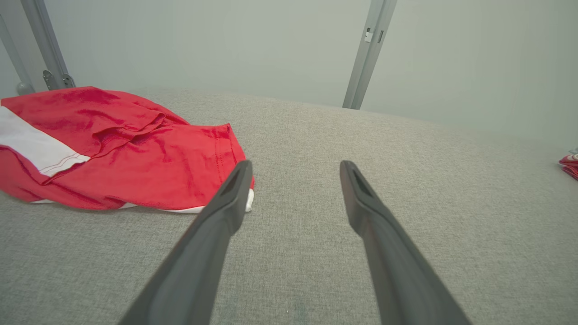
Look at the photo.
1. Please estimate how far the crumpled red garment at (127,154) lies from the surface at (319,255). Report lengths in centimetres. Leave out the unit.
23.3
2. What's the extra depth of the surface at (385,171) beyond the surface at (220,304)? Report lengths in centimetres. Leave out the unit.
12.7
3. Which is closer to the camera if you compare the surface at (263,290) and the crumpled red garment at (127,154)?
surface at (263,290)
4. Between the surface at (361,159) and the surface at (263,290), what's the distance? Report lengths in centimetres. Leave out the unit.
19.9
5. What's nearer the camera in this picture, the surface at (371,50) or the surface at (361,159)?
surface at (361,159)
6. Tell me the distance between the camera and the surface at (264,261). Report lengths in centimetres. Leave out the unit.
17.6
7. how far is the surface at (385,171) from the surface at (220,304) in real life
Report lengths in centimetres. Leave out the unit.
22.9
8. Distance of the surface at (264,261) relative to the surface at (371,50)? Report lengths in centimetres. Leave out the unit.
69.5
